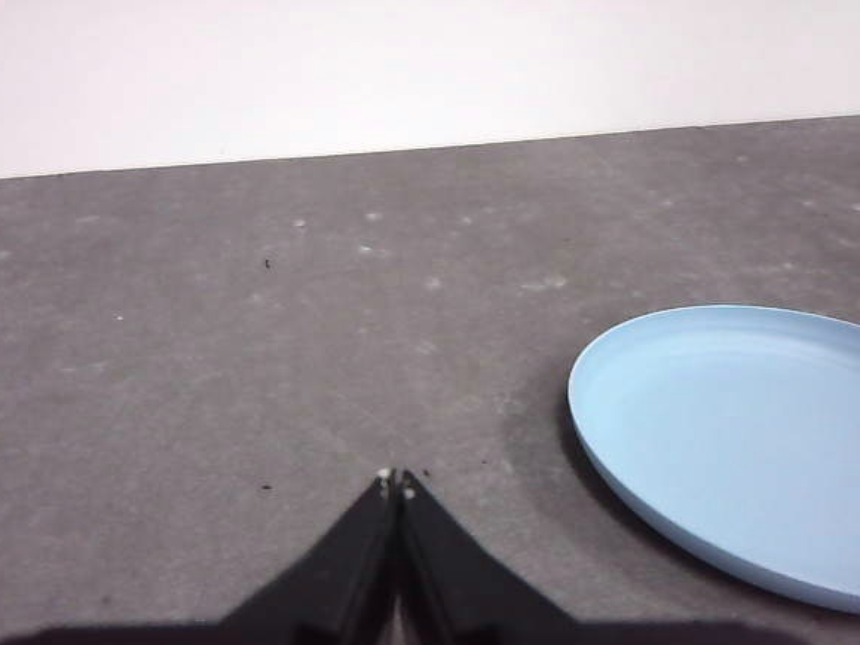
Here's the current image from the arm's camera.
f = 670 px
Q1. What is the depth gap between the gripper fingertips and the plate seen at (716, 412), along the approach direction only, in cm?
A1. 19.3

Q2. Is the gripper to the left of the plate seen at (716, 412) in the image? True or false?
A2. True

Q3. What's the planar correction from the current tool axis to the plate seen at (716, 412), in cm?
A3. 16.0 to the right, 7.2 down

